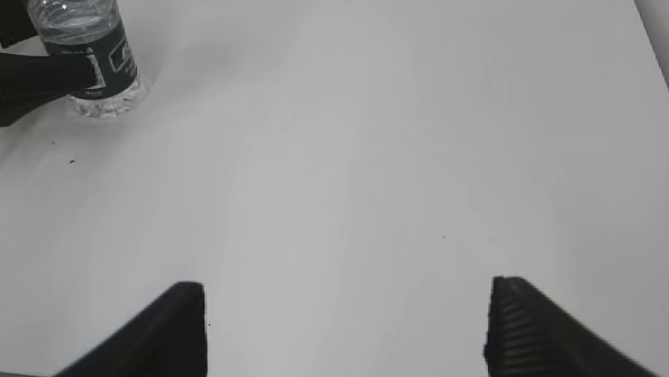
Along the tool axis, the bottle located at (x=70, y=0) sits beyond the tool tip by 30.3 centimeters.
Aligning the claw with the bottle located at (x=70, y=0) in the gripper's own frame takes 18.3 centimeters to the left and 4.4 centimeters up.
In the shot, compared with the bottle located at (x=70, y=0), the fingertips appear lower.
